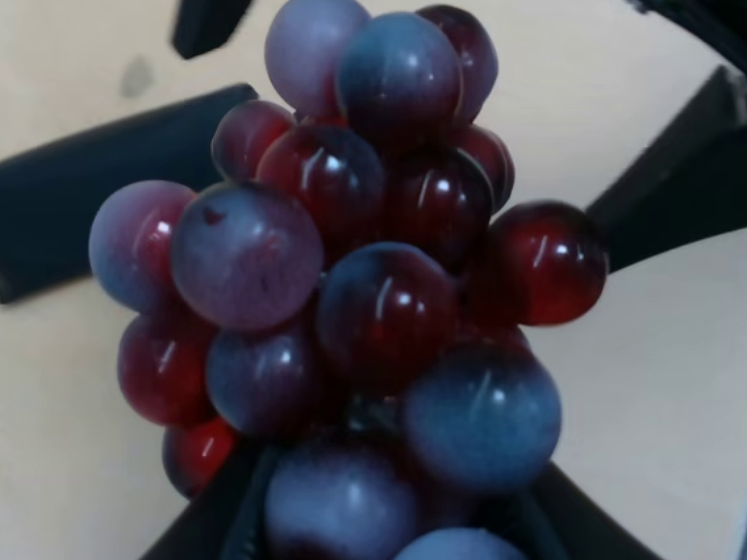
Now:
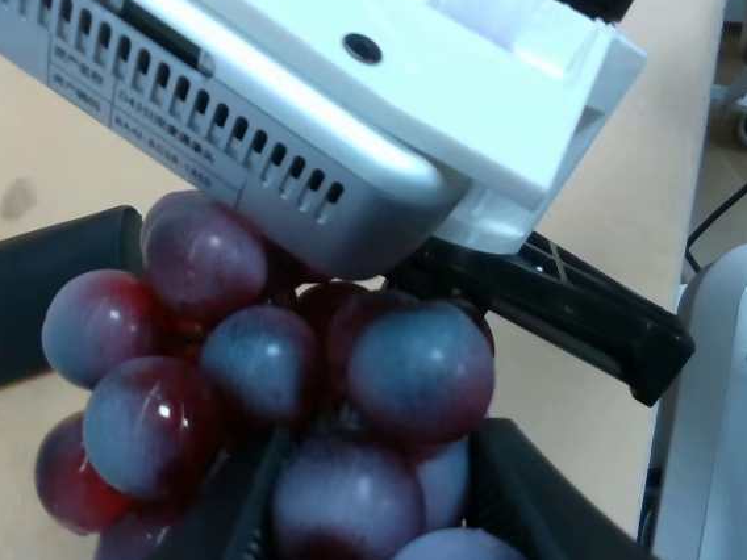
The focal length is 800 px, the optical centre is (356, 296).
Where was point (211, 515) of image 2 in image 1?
on the gripper
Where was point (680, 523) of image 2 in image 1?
out of view
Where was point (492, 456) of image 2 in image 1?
on the gripper
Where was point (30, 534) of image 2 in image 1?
hidden
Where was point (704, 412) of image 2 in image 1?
out of view
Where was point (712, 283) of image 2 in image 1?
out of view
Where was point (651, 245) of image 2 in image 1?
out of view
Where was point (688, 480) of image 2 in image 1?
out of view
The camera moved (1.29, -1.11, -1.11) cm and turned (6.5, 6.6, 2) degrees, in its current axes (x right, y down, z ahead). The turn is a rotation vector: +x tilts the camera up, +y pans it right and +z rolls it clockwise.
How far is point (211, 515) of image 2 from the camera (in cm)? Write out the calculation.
Match in image 1: it moves with the camera, so can't triangulate
Estimated depth ≈ 9.0 cm
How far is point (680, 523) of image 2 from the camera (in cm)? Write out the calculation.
Match in image 1: out of view, so can't triangulate
Estimated depth ≈ 55.8 cm
